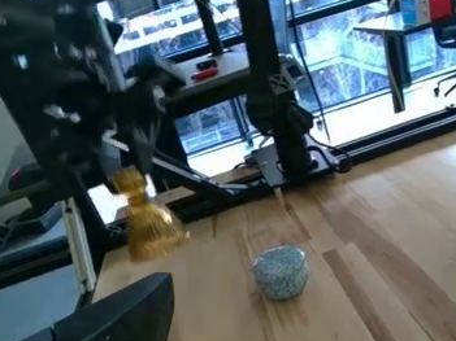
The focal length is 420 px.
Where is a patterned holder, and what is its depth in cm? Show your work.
Position in the image: (281, 266)
Edges: (275, 247), (286, 298)
Span in pixels = sqrt((286 - 275)^2 + (298 - 247)^2) = 52 px
Physical span: about 6.3 cm
Distance = focal length * physical span / span in pixels = 420 * 6.3 / 52 = 50.9 cm
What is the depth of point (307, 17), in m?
3.436
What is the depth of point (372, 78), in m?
3.611
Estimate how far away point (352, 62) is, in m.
3.552
